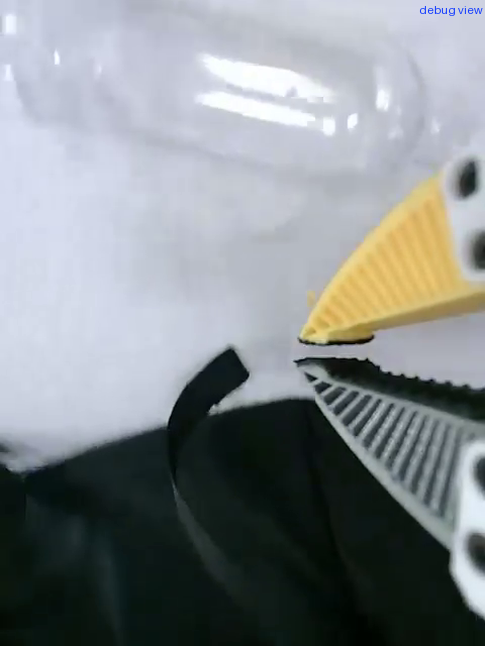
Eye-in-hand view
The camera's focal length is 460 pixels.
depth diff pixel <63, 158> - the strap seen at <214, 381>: -5.6 cm
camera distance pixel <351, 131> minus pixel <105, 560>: -12.3 cm
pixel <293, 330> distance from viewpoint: 17.7 cm
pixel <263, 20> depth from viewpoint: 11.5 cm
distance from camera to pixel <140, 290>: 16.7 cm
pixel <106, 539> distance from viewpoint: 25.5 cm
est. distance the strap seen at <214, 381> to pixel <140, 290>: 5.2 cm
